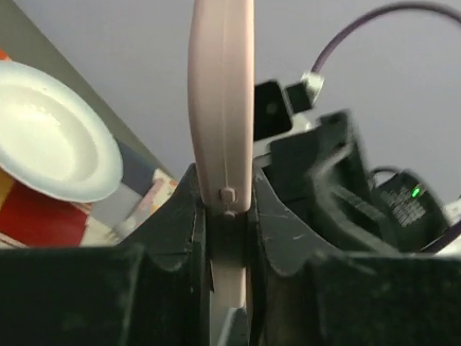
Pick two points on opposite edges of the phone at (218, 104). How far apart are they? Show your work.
Real size ≈ 1.2 cm
Endpoints: (189, 104), (253, 104)
Size in pixels = 253 − 189 = 64 px
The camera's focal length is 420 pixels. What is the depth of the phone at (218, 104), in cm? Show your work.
Distance = focal length × real size / size in pixels = 420 × 1.2 / 64 = 7.9 cm
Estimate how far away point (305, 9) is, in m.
0.690
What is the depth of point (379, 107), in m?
0.695
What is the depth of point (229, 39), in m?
0.076
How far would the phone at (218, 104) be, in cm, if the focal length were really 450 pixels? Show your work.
Distance = focal length × real size / size in pixels = 450 × 1.2 / 64 = 8.4 cm
